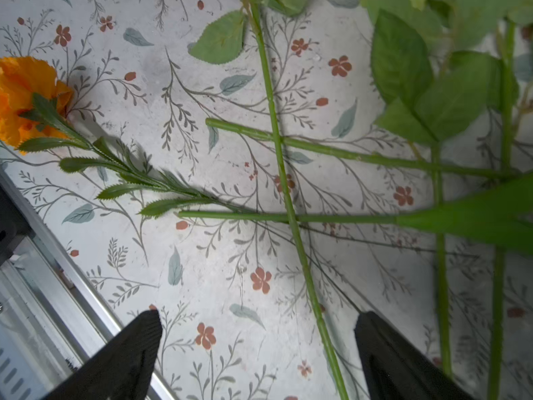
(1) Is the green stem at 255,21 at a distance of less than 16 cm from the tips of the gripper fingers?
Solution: no
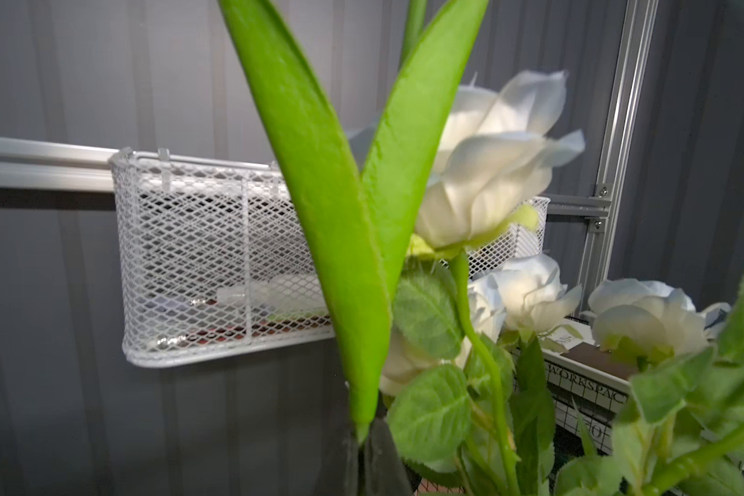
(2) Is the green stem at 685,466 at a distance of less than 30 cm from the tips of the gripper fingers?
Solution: yes
